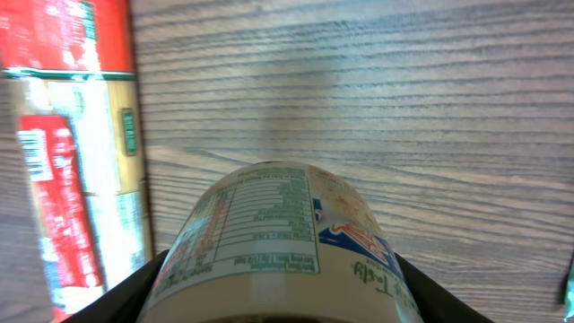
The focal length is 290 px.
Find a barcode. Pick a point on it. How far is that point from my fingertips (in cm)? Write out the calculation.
Where the fingertips would meet: at (283, 267), depth ≈ 9.5 cm
Barcode: at (32, 137), depth ≈ 18.5 cm
Forward = object depth - fingertip depth = 18.5 - 9.5 = 9.0 cm
Right of the fingertips ≈ -16.1 cm
Down from the fingertips ≈ -4.9 cm
Total distance = sqrt(forward^2 + right^2 + down^2) = sqrt(9.0^2 + (-16.1)^2 + (-4.9)^2) = 19.1 cm
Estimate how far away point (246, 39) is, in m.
0.20
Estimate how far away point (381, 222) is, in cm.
22.1
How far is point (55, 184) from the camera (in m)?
0.19
